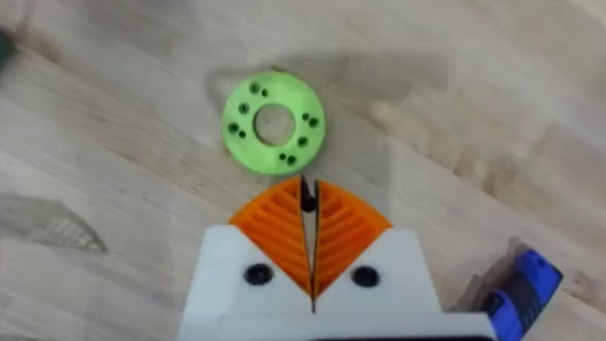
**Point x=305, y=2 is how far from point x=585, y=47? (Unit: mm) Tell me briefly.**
Measured point to point, point x=585, y=47 and point x=305, y=2 are 265 millimeters apart.

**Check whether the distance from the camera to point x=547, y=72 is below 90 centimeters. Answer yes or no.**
Yes.

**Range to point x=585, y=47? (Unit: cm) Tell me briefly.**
The distance from the camera to point x=585, y=47 is 36.7 centimeters.

